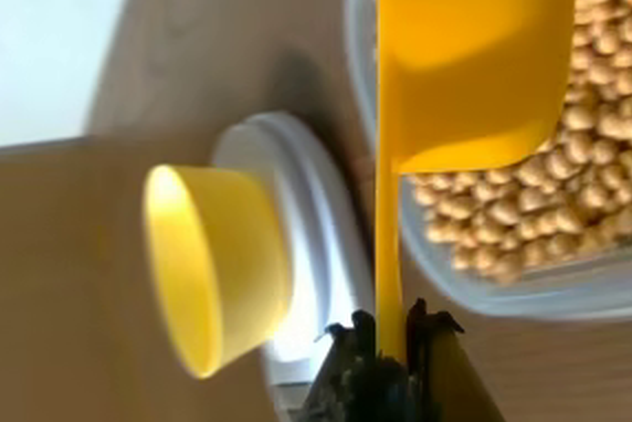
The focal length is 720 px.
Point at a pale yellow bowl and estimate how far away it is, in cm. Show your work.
Pixel: (219, 264)
Endpoints: (204, 168), (236, 359)
Apparent span = sqrt((236 - 204)^2 + (359 - 168)^2) = 194 px
True span: about 10.1 cm
Distance = focal length * true span / apparent span = 720 * 10.1 / 194 = 37.5 cm
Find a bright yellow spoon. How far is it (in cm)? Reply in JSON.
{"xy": [496, 49], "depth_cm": 11.0}
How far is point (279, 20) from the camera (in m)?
0.44
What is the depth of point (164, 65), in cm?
68.3
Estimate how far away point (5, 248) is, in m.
1.07
